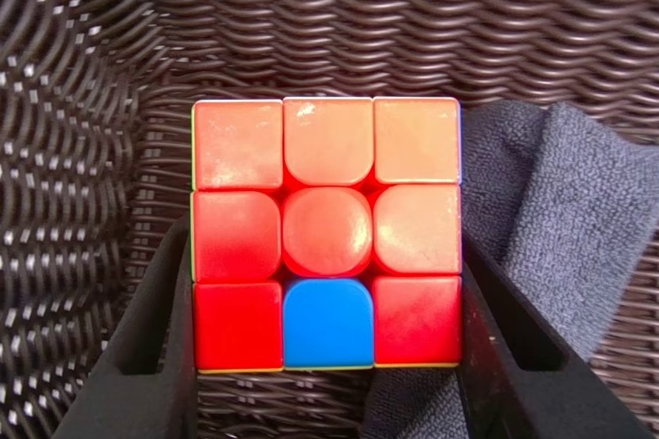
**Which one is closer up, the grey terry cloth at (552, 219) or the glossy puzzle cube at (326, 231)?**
The glossy puzzle cube.

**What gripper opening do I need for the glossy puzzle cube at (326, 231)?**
2.4 inches.

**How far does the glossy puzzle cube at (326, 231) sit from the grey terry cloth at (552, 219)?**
2.9 inches.

